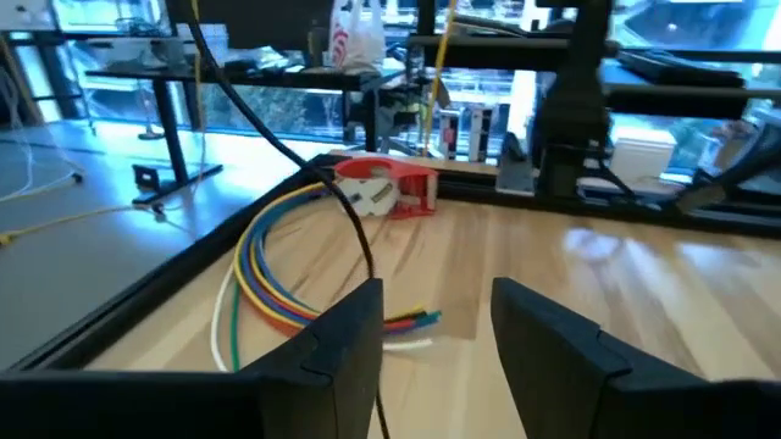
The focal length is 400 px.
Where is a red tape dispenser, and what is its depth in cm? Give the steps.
Location: (388, 187)
Edges: (338, 182), (436, 193)
Size in the image = sqrt((436 - 338)**2 + (193 - 182)**2) = 99 px
True size ~ 12.8 cm
Depth = focal length * true size / size in the image = 400 * 12.8 / 99 = 51.7 cm
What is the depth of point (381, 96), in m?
2.607
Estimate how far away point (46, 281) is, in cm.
174.7
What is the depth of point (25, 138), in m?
3.535
